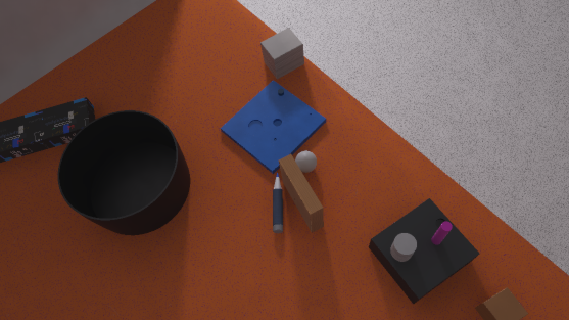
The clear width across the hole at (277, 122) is 1.7 cm.
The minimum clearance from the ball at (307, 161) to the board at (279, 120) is 1.8 cm.
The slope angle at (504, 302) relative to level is 0 deg.
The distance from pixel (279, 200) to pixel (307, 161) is 8.8 cm.
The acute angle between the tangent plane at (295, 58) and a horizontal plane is 90 deg.
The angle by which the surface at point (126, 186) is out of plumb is 90 deg.
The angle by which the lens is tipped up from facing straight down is 28 deg.
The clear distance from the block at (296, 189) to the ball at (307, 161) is 1.2 cm.
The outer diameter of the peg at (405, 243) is 3.4 cm.
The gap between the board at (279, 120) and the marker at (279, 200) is 0.7 cm.
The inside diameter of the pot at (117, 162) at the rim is 20.4 cm.
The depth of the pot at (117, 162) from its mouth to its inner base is 9.9 cm.
